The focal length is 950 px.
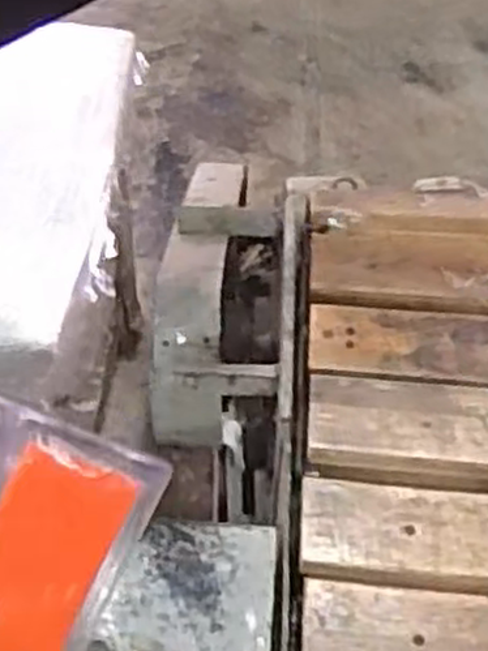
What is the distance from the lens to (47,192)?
1.03 meters

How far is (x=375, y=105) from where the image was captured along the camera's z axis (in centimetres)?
213.7

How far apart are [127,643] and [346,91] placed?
153.1 centimetres

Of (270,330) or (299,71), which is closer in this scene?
(270,330)

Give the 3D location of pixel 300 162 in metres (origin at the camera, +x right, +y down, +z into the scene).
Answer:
(0.129, -0.373, 2.165)

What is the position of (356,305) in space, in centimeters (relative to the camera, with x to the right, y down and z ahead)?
(12.4, -2.3, 107.1)

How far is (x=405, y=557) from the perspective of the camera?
907mm

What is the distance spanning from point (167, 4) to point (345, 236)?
154.4cm

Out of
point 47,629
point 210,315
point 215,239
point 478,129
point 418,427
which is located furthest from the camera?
point 478,129

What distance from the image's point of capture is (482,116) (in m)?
2.12

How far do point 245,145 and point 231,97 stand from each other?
12.4cm

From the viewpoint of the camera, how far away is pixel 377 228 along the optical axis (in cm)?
115.8

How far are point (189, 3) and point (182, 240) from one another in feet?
4.57

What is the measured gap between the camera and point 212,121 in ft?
7.14

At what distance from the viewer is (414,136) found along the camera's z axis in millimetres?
2115

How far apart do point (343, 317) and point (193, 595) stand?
1.090 feet

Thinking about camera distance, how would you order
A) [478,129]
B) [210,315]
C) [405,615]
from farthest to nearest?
[478,129] > [210,315] > [405,615]

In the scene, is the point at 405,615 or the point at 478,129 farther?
the point at 478,129

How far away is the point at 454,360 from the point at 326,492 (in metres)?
0.20

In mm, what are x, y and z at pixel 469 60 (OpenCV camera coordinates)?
(532, -628, 2256)

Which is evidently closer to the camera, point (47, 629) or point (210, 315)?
point (47, 629)

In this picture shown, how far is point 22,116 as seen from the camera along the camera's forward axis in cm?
106.5

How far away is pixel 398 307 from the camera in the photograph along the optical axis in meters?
1.06
